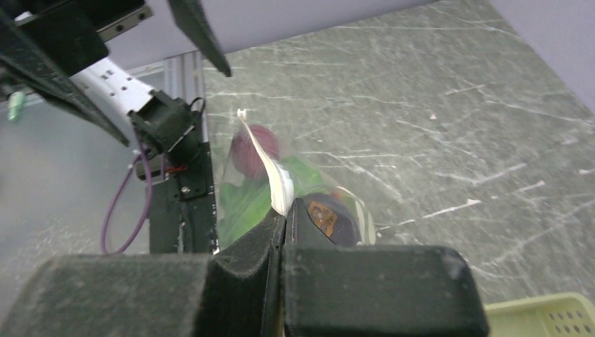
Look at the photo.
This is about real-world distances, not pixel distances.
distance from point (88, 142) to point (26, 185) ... 5.5in
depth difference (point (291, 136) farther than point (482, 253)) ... 5.5in
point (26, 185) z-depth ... 23.9in
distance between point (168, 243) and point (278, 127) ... 11.5in
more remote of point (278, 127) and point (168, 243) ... Point (278, 127)
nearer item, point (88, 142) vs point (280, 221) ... Point (280, 221)
